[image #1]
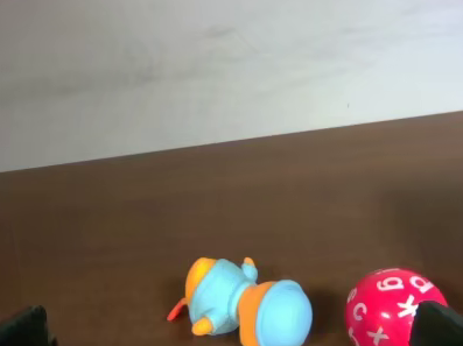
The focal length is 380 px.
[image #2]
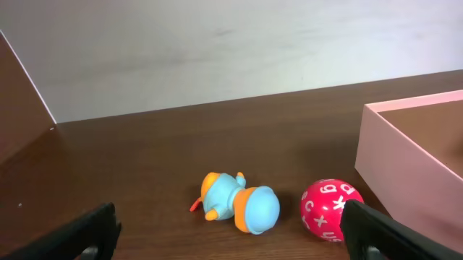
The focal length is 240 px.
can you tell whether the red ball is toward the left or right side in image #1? right
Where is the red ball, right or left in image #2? right
